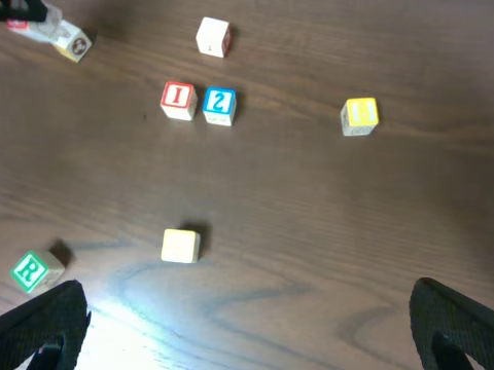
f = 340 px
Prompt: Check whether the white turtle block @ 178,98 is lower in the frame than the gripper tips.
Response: No.

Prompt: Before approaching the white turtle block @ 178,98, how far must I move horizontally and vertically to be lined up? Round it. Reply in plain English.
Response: Approximately 7 cm left and 1 cm up.

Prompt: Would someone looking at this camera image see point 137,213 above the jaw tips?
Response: Yes.

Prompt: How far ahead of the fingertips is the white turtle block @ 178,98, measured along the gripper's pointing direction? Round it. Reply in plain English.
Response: 29 cm from the fingertips.

